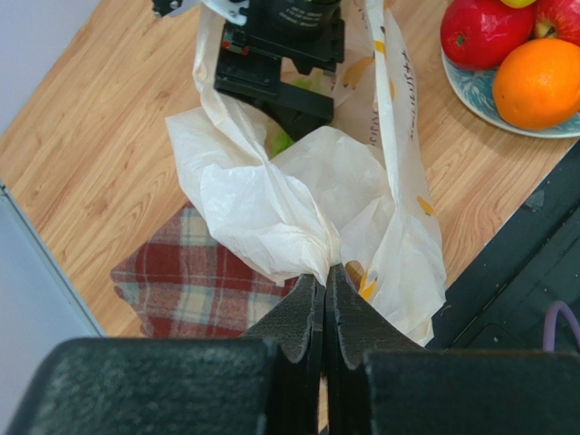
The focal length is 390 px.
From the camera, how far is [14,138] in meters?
0.70

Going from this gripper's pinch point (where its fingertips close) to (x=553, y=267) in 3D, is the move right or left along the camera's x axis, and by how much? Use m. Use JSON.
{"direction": "right", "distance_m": 0.228}

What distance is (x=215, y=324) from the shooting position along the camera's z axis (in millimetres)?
446

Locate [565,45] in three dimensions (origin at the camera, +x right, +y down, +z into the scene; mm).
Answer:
(222, -139, 293)

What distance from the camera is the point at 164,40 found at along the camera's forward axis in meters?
0.60

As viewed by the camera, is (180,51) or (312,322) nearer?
(312,322)

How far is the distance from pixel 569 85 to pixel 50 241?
0.68 metres

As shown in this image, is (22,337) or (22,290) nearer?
(22,337)

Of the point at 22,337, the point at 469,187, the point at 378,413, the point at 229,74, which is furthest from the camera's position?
the point at 22,337

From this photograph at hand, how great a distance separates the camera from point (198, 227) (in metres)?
0.46

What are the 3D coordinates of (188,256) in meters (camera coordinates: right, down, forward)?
(-0.115, 0.045, 0.461)

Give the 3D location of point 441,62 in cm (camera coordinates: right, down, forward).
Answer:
(16.7, -17.1, 41.6)

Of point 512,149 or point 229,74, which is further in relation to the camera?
point 512,149

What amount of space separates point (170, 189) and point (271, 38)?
299 mm

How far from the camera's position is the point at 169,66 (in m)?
0.59

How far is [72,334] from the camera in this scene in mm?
582

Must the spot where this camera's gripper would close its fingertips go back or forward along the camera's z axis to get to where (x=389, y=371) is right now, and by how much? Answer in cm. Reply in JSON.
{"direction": "back", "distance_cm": 11.6}

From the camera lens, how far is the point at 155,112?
1.902 feet

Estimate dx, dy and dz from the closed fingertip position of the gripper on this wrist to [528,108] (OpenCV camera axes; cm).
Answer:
(18.5, -11.1, 15.8)

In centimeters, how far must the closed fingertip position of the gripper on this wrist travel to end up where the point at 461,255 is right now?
27.4

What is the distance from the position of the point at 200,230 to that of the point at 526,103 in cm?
35.3

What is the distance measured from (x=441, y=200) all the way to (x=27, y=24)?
67.1 centimetres

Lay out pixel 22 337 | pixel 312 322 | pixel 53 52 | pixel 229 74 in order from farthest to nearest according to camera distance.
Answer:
pixel 53 52, pixel 22 337, pixel 229 74, pixel 312 322

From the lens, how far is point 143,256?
46.2 cm

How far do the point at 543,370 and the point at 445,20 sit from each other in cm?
40.1

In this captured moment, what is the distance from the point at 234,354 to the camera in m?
0.03

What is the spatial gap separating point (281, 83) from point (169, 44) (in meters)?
0.35
